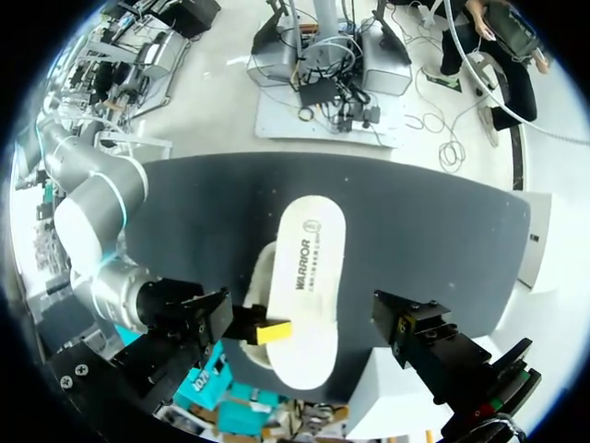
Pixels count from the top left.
Would the insole go between two walls 1.1 inches apart? Yes or no? no
